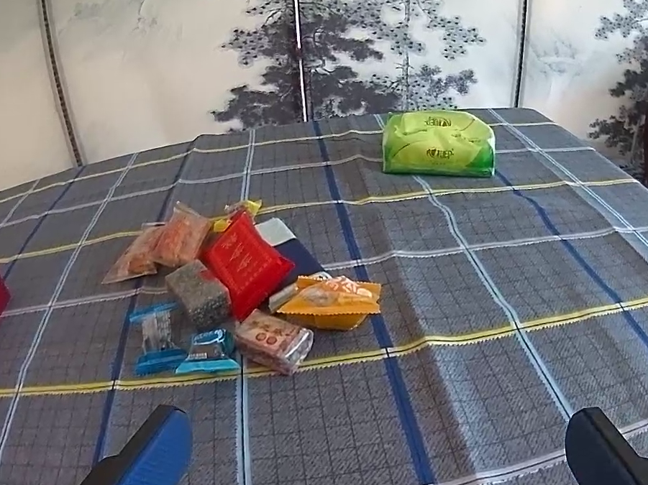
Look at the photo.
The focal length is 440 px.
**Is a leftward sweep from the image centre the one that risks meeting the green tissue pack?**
No

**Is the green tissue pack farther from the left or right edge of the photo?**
Left

